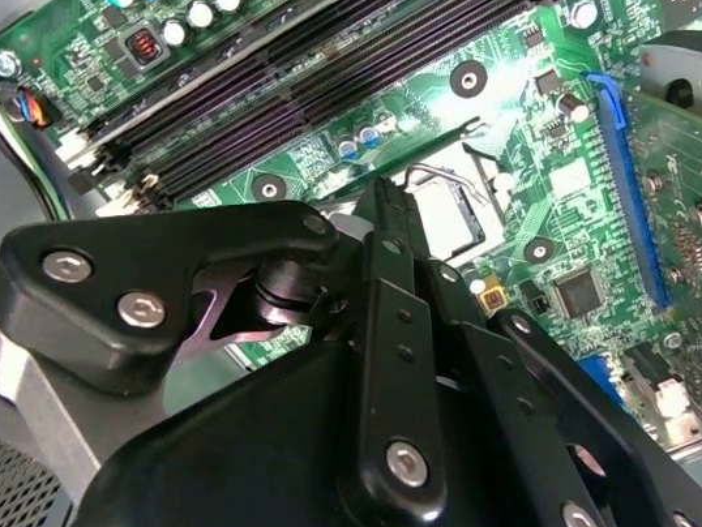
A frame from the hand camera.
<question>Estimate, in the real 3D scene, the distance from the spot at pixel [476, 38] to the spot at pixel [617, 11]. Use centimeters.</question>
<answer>About 4.5 centimeters</answer>
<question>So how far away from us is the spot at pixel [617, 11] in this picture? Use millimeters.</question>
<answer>About 155 millimeters</answer>
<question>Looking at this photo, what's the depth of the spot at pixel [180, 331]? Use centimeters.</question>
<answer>About 7.3 centimeters</answer>
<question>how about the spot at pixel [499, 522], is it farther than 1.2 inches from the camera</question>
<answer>Yes</answer>
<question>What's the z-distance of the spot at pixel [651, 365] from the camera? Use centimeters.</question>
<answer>About 22.5 centimeters</answer>
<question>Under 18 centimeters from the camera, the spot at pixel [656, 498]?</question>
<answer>Yes</answer>
